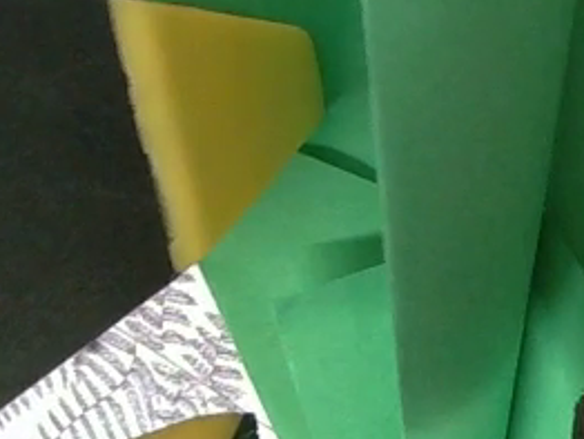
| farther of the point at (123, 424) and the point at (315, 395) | the point at (123, 424) |
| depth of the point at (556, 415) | 12 centimetres |
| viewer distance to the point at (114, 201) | 11 centimetres |
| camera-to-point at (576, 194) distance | 12 centimetres |
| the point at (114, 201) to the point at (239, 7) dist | 4 centimetres |
